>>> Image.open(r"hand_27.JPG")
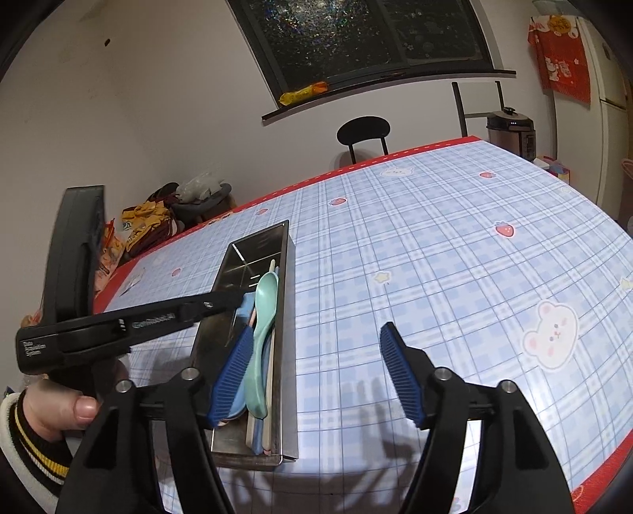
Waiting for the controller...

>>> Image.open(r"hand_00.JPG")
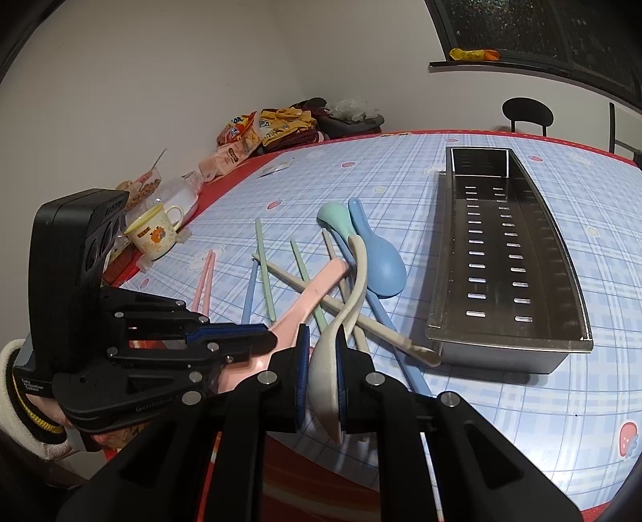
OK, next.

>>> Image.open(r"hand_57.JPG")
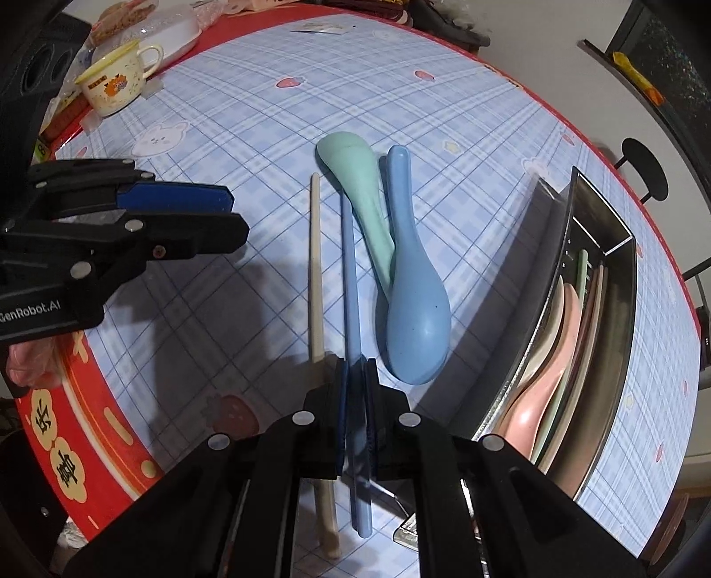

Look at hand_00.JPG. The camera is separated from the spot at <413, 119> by 1049 millimetres.
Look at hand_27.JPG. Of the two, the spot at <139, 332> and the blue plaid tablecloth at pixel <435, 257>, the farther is the blue plaid tablecloth at pixel <435, 257>.
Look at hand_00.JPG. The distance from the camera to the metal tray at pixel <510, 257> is 162 millimetres.
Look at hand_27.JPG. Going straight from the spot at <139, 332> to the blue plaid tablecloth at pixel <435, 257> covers 256 millimetres.
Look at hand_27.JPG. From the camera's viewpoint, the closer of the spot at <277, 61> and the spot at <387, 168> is the spot at <387, 168>.
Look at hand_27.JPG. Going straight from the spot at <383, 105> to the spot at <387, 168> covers 858 millimetres.
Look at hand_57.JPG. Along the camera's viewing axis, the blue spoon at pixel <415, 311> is 125 millimetres out.
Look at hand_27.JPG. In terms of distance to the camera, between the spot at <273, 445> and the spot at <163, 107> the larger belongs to the spot at <163, 107>.
